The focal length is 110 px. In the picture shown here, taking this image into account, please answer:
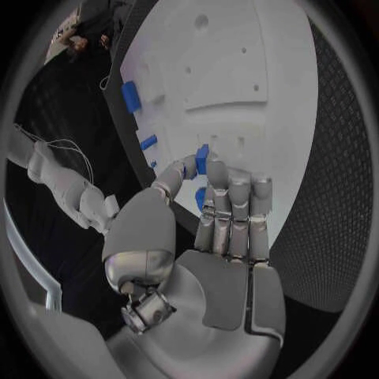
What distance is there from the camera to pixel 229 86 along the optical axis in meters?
0.085

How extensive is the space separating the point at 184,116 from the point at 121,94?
1.004 ft

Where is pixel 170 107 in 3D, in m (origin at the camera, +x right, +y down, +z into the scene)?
(-0.035, -0.111, 0.161)

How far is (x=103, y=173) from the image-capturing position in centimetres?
54.7

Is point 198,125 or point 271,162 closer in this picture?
point 271,162

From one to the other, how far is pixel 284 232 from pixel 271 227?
0.026 meters

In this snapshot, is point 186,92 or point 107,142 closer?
point 186,92

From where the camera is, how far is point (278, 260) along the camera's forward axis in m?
0.161

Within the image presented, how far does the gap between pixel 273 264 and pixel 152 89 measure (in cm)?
36.9

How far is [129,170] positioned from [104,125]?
29.6cm

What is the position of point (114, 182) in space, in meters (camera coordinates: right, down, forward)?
(-0.530, -0.036, 0.619)

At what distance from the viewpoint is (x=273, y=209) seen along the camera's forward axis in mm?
125

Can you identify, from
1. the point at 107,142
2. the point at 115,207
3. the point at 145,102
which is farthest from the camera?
the point at 107,142

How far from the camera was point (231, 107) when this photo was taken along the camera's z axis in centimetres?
10.2

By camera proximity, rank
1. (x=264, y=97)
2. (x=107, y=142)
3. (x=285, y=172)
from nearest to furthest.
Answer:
(x=264, y=97) < (x=285, y=172) < (x=107, y=142)

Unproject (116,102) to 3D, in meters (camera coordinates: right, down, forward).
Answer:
(-0.306, -0.284, 0.316)

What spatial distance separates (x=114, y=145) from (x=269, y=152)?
0.730 metres

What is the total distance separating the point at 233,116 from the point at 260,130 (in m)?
0.033

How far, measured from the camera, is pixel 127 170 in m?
0.657

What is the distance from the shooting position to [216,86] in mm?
93

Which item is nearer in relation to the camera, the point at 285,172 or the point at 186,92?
the point at 285,172

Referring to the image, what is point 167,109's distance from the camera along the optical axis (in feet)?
0.549

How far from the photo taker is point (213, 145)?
13.6cm
